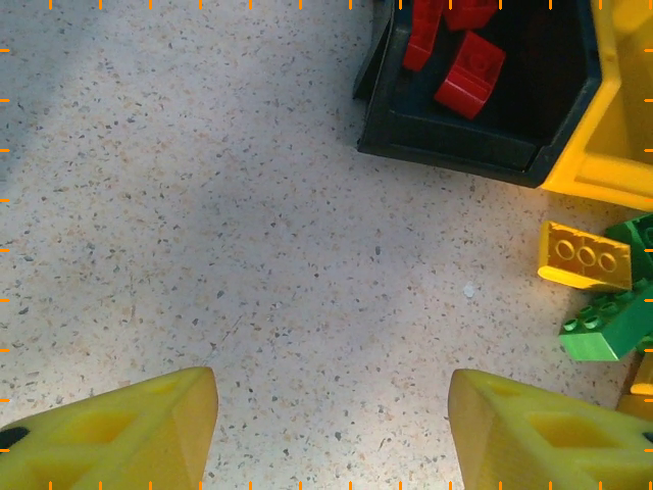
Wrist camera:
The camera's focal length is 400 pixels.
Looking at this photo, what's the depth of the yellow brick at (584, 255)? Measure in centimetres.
approximately 25.4cm

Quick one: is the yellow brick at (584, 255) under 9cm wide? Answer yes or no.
yes

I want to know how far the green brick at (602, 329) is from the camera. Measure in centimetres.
approximately 22.7cm

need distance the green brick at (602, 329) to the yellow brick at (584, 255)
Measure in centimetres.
approximately 5.0cm

